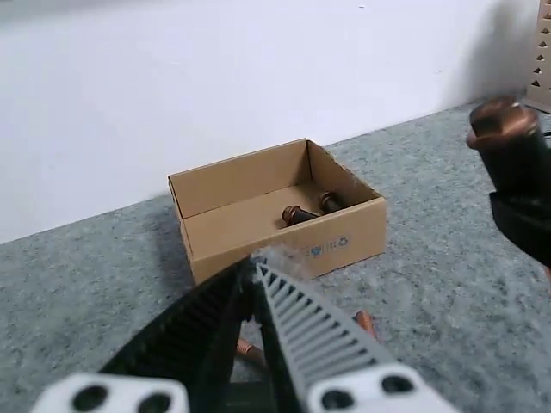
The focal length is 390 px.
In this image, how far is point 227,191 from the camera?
0.408m

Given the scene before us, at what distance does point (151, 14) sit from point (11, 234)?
280 millimetres

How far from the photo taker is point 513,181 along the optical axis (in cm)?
11.9

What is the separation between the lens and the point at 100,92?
0.395 m

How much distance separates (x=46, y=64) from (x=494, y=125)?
15.57 inches

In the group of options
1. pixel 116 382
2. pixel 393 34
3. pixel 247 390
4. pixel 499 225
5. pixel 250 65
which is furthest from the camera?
pixel 393 34

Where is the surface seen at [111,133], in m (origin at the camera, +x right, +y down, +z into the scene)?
(-0.175, -0.079, 0.416)

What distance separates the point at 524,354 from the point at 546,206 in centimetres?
15.1

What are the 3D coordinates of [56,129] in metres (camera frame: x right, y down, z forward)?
(-0.222, -0.079, 0.396)

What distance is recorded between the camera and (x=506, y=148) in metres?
0.114

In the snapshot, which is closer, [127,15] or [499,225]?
[499,225]

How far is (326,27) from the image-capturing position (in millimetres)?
446

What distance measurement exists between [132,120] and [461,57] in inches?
17.06

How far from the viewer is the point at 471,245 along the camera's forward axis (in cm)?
30.5

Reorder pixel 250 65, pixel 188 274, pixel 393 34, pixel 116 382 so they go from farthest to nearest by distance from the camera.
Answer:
pixel 393 34 → pixel 250 65 → pixel 188 274 → pixel 116 382

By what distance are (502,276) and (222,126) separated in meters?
0.320

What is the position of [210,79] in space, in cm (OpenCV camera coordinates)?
(-7.1, -14.0, 42.6)

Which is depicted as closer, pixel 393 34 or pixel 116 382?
pixel 116 382

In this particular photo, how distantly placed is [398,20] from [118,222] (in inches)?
15.97

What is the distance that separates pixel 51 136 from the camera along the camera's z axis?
39.7cm

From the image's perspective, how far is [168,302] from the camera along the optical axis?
1.004 ft

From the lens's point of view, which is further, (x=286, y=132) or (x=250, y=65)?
(x=286, y=132)

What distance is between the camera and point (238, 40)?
0.418 m
